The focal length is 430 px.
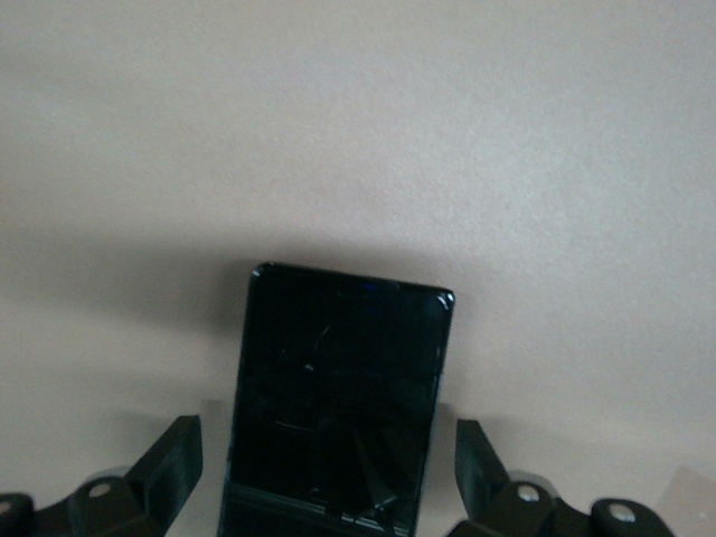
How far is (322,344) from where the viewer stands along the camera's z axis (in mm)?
152

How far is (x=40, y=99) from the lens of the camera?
0.159 metres

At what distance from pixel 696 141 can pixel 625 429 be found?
0.349 feet

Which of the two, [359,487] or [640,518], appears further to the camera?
[359,487]

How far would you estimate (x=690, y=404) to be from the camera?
15.8 cm

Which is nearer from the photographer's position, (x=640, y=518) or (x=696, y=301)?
(x=640, y=518)

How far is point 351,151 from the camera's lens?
0.511 feet

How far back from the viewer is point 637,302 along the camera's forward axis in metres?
0.156

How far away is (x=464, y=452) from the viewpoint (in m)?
0.134

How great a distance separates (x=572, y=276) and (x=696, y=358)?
0.180ft

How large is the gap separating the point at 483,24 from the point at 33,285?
194 millimetres

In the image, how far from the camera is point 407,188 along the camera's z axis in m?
0.156

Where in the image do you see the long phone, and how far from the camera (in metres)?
(336,402), 0.153 metres

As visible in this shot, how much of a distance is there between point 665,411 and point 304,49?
7.34 inches

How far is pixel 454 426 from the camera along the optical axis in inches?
6.42

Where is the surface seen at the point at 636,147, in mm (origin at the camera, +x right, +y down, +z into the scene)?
(97, -43, 151)

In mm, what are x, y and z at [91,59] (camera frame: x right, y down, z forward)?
(-99, -77, 157)
